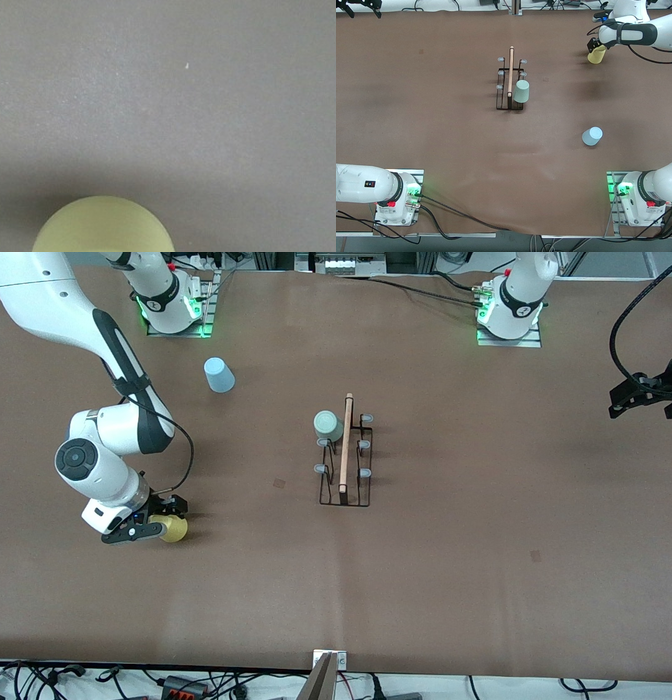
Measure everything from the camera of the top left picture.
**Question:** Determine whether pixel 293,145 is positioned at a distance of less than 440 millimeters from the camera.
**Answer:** yes

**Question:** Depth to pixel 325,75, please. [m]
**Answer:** approx. 0.23 meters

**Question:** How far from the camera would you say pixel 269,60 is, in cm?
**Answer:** approx. 23 centimeters

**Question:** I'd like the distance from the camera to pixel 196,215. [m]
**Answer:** approx. 0.22 meters

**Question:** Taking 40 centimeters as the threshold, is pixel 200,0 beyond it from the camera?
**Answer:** no

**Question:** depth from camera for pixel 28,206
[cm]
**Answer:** approx. 21 centimeters

